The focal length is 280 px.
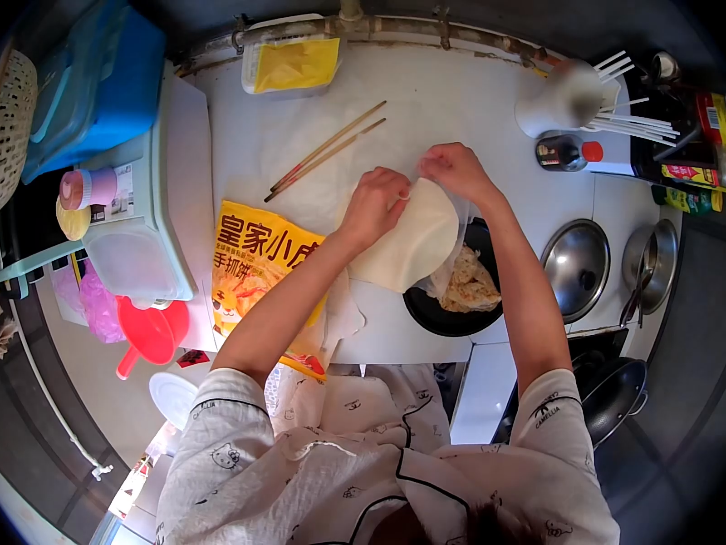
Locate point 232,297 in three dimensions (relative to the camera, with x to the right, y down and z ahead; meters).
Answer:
(-0.214, 0.041, 0.420)

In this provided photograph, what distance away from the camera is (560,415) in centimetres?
18.4

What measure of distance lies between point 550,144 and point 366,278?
39.1cm

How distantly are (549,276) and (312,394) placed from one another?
0.498m

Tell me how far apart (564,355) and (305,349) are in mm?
398

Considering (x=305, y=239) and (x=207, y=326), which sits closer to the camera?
(x=305, y=239)

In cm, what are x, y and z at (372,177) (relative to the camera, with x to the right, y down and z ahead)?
(1.3, -12.3, 34.5)

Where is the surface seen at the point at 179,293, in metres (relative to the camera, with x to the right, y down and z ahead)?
(-0.268, 0.031, 0.344)

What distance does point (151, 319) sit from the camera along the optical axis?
18.76 inches

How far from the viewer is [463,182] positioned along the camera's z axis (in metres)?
0.313

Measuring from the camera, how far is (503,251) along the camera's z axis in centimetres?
28.7

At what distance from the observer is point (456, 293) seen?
465 millimetres

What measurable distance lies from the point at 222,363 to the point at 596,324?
0.788 m

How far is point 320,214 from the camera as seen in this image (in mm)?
442

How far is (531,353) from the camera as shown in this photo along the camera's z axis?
255mm

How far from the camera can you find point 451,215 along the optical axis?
40.4 cm

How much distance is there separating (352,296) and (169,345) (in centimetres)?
40.4

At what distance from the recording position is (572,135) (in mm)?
313

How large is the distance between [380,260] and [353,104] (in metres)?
0.259
